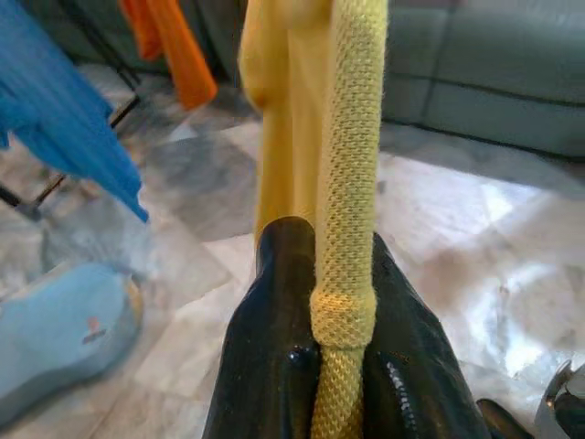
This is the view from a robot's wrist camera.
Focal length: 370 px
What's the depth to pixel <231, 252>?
1008 millimetres
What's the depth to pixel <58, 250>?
1064 millimetres
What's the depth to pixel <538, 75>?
875 millimetres
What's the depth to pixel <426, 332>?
59 millimetres
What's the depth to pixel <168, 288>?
965 millimetres
